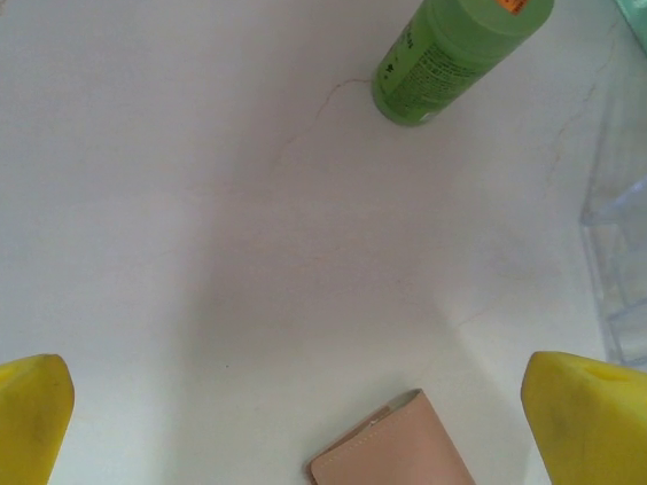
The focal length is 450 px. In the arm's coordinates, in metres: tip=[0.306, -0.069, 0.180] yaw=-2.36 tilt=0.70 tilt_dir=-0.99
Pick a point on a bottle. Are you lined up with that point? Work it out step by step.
Bottle: at (460, 33)
Where the gripper would land if it went straight down: (248, 340)
Error right in the image ~ 0.086 m
Error up in the image ~ 0.133 m
Image right, in the arm's axes = (cos(yaw), sin(yaw)) = (cos(-2.36), sin(-2.36)) = (-0.710, -0.704)
Image up, in the arm's axes = (-sin(yaw), cos(yaw)) = (0.704, -0.710)
Move = error right * image right + error up * image up = 0.086 * (-0.710, -0.704) + 0.133 * (0.704, -0.710) = (0.033, -0.155) m
Target = tip + move = (0.306, -0.069) + (0.033, -0.155) = (0.339, -0.224) m
Length of the move = sqrt(0.033**2 + (-0.155)**2) = 0.158 m
Lined up (within 0.02 m)? 0.158 >= 0.02, so no
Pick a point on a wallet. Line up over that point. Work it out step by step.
Wallet: at (391, 450)
Where the gripper would land if it went straight down: (248, 340)
Error right in the image ~ 0.073 m
Error up in the image ~ -0.056 m
Image right, in the arm's axes = (cos(yaw), sin(yaw)) = (cos(-2.36), sin(-2.36)) = (-0.710, -0.704)
Image up, in the arm's axes = (-sin(yaw), cos(yaw)) = (0.704, -0.710)
Move = error right * image right + error up * image up = 0.073 * (-0.710, -0.704) + (-0.056) * (0.704, -0.710) = (-0.091, -0.012) m
Target = tip + move = (0.306, -0.069) + (-0.091, -0.012) = (0.215, -0.081) m
Length of the move = sqrt((-0.091)**2 + (-0.012)**2) = 0.092 m
Lined up before the move (within 0.02 m)? 0.092 >= 0.02, so no
